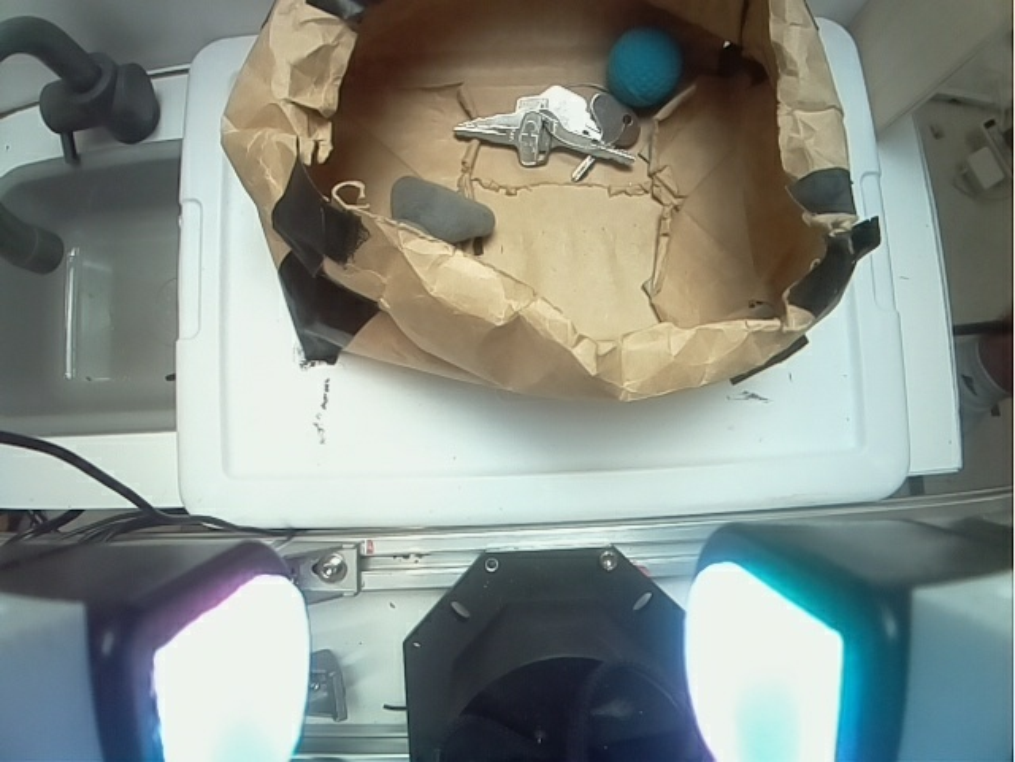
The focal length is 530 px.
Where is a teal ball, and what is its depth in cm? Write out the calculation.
Pixel: (646, 59)
Edges: (608, 67), (682, 67)
Apparent size = 682 - 608 = 74 px
Actual size: about 4.0 cm
Distance from the camera = focal length * actual size / apparent size = 530 * 4.0 / 74 = 28.6 cm
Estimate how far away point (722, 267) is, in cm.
28.6
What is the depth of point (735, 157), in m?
0.289
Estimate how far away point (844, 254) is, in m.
0.169
